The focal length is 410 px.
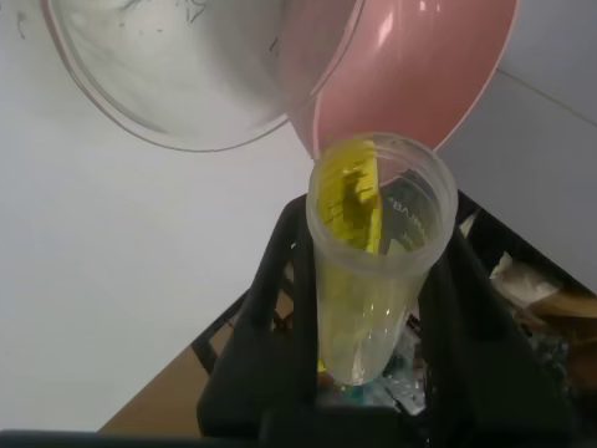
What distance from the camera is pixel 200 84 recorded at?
0.726 ft

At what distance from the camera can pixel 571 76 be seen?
1.048 feet

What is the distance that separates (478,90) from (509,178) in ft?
1.067

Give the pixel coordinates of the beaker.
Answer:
[172,75]

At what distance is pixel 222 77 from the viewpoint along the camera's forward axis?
8.92 inches

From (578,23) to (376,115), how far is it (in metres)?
0.165

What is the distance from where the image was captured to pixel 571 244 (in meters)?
0.530

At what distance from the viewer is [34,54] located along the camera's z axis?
17.0 centimetres

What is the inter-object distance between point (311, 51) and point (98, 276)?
7.68 inches

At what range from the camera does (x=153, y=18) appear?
18.6 cm

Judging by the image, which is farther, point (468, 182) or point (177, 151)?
point (468, 182)

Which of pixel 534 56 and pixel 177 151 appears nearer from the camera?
pixel 177 151

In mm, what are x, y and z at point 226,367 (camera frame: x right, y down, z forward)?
(-13, 26, 74)

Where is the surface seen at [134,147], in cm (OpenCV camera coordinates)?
(-8.7, -4.1, 22.4)

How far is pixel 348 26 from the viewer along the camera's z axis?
0.163 m

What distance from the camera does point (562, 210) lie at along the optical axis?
485 mm

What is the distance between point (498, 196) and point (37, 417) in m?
0.612

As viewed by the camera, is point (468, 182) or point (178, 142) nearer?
point (178, 142)
